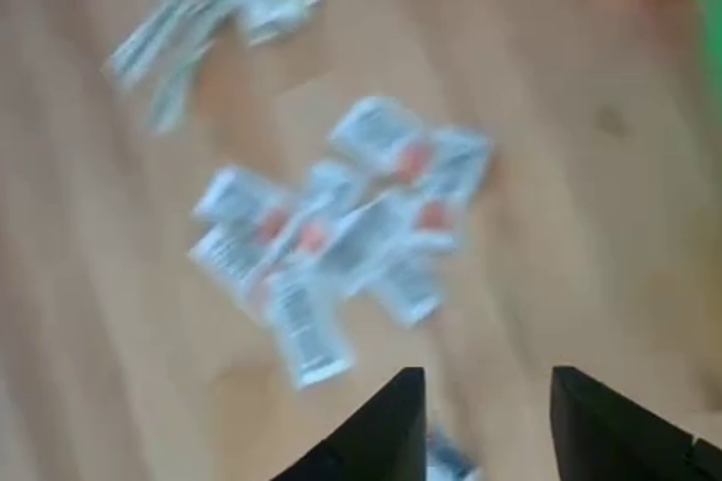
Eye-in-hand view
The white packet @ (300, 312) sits 31.9 centimetres from the camera.
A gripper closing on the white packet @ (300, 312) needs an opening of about 3.5 centimetres.
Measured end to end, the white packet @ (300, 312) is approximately 6.4 centimetres.
